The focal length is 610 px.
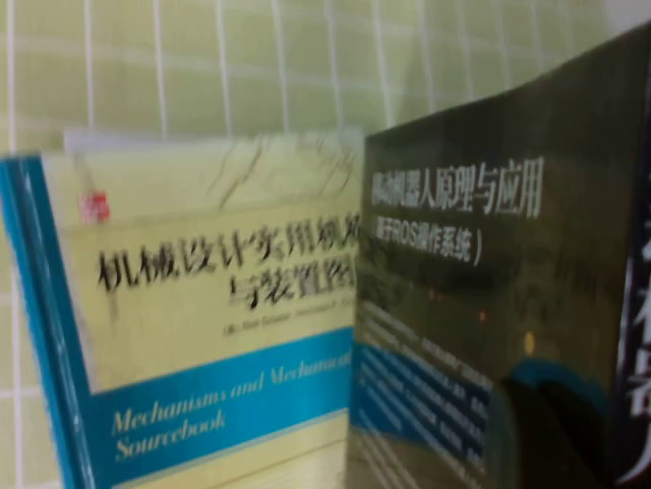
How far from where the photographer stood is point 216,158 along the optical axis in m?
0.30

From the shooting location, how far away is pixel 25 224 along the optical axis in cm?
26.6

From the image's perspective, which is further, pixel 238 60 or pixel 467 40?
pixel 467 40

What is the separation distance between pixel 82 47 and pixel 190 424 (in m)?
0.21

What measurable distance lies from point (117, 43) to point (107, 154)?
0.11m

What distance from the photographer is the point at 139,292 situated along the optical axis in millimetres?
277

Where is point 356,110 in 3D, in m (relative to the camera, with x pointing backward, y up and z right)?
(-0.430, 0.099, 0.027)

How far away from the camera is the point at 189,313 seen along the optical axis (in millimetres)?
286

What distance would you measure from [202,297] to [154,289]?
0.075ft

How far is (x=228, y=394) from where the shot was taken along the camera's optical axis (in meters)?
0.29

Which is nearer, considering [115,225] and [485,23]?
[115,225]

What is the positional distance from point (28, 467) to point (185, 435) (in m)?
0.09

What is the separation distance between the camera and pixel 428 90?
466mm

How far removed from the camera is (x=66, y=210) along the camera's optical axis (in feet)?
0.89

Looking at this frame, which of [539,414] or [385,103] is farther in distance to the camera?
[385,103]

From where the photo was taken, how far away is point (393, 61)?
1.488 feet

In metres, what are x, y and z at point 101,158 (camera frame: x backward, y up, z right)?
(-0.277, 0.042, -0.097)
